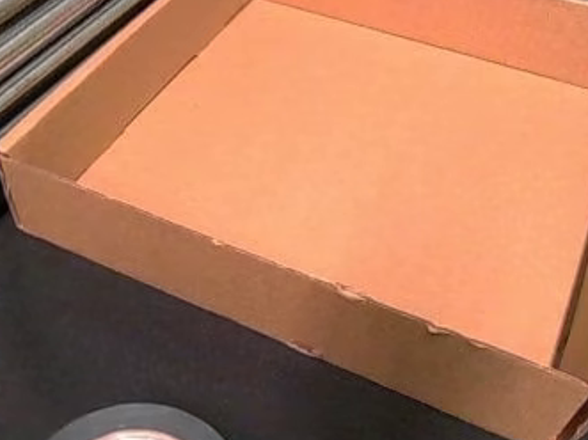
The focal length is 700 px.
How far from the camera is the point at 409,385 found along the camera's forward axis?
0.21 meters

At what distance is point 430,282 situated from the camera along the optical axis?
25.2cm

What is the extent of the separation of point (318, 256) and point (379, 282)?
0.079 ft

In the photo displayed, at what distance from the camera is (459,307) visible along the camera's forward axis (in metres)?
0.25

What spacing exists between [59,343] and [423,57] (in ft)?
0.74

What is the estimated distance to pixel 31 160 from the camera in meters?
0.24

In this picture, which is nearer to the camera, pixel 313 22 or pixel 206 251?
pixel 206 251

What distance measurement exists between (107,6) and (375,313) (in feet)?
0.56

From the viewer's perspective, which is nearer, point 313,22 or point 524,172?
point 524,172

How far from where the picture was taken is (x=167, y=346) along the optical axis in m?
0.23

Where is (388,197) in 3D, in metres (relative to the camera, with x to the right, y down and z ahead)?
(0.037, -0.008, 0.282)

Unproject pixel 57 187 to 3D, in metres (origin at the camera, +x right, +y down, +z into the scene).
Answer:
(-0.077, -0.011, 0.225)

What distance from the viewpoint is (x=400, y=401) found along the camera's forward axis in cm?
21.9

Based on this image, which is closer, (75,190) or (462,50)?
(75,190)

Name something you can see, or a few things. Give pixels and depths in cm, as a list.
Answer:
- brown box (324,316): 21.1 cm

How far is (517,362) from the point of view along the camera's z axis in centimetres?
18.7

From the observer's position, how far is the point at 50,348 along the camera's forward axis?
0.731 ft
